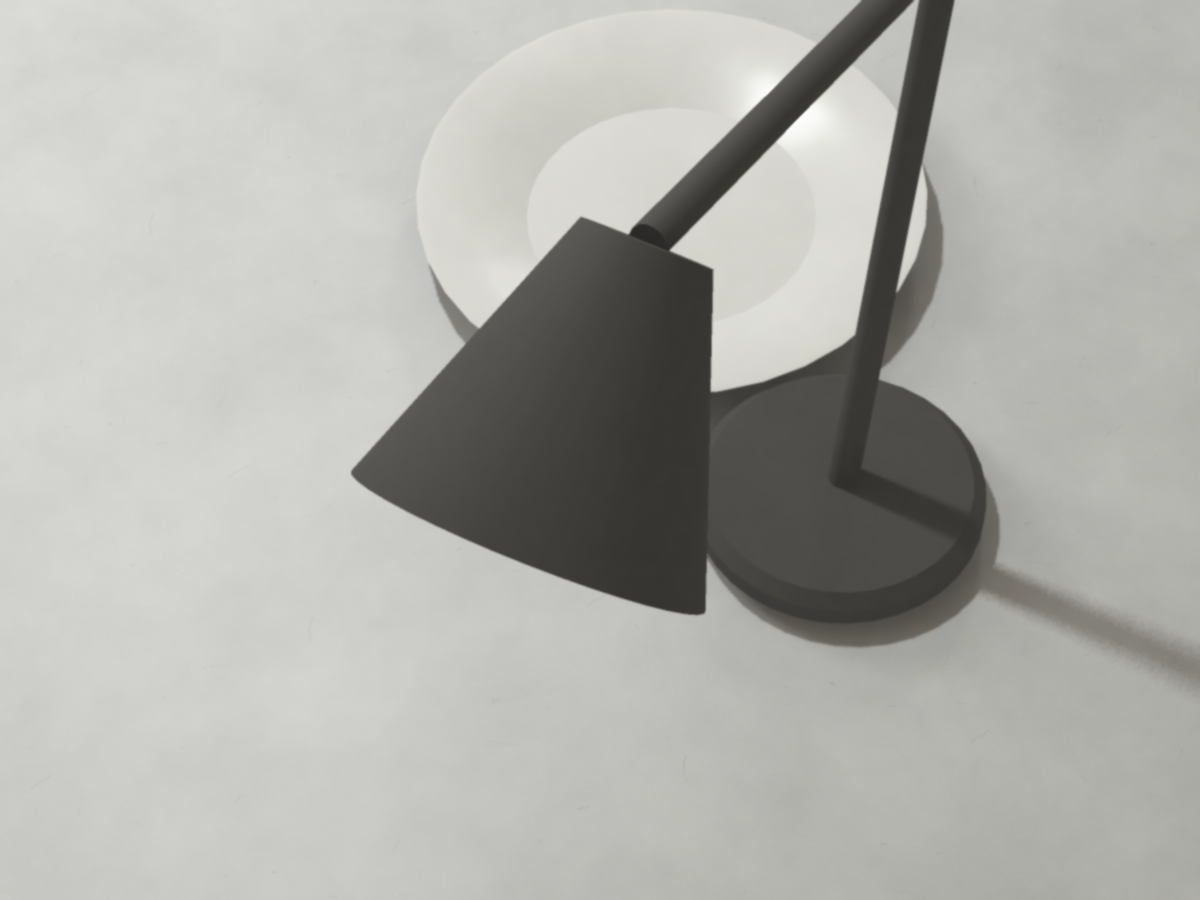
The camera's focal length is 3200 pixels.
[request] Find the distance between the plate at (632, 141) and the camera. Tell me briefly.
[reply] Its depth is about 1.32 m.
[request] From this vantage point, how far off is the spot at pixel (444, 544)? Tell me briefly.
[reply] Depth: 1.21 m.
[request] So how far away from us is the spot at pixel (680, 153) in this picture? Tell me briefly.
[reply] Around 1.32 m.
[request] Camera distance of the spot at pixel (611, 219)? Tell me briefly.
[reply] Looks like 1.30 m.
